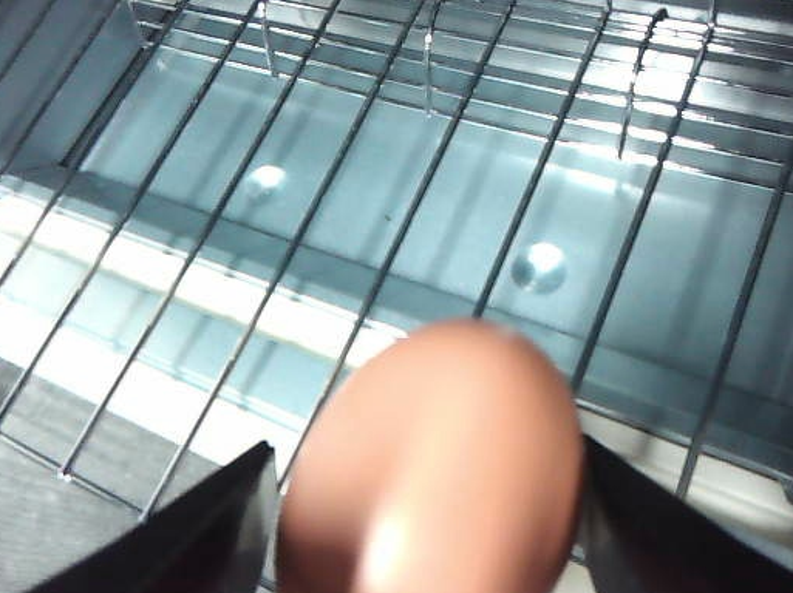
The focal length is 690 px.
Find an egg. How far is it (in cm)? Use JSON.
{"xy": [428, 518], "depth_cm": 9.1}
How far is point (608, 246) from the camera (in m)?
0.216
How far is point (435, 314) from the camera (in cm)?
20.4
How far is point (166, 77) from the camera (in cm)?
28.6
